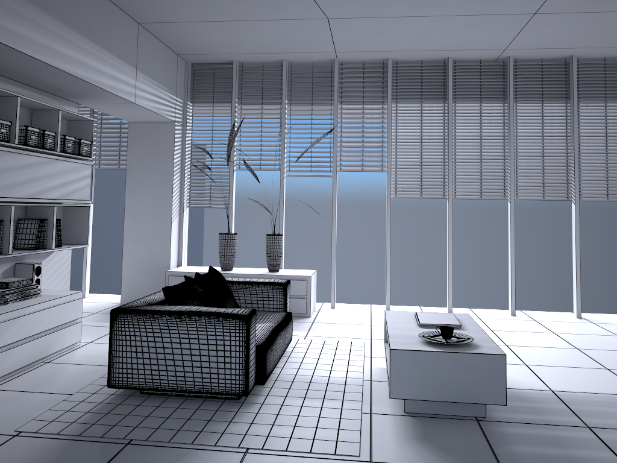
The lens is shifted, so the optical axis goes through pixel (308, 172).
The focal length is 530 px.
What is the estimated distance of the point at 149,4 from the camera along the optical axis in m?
4.94

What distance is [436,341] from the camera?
3182 millimetres

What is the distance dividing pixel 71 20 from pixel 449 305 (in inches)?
194

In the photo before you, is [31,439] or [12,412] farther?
[12,412]

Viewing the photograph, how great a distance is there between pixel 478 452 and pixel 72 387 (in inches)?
99.2

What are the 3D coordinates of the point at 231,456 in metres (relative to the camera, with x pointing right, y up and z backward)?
(-0.37, -1.36, -2.54)

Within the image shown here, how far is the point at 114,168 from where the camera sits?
6988 millimetres

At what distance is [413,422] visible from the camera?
2.98 metres

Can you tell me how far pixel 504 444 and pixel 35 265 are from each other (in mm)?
3808

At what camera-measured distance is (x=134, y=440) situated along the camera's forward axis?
106 inches

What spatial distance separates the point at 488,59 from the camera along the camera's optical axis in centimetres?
651

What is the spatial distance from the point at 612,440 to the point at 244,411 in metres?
1.99

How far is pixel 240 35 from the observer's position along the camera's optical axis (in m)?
5.77

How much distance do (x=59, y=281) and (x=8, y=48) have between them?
8.25ft

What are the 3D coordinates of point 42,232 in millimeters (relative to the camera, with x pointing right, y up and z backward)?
(-2253, -508, -4497)

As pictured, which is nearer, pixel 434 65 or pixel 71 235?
pixel 71 235

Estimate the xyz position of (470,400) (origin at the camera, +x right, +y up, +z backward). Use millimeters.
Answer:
(913, -1283, -2996)

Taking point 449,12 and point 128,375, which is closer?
point 128,375

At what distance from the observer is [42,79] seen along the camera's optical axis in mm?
4417

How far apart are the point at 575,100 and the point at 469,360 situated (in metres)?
4.34

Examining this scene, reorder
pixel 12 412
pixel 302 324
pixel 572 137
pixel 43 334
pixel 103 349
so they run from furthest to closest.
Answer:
pixel 572 137, pixel 302 324, pixel 103 349, pixel 43 334, pixel 12 412

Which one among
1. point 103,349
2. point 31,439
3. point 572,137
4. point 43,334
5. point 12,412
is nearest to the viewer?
point 31,439

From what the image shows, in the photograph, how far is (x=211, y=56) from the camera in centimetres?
660
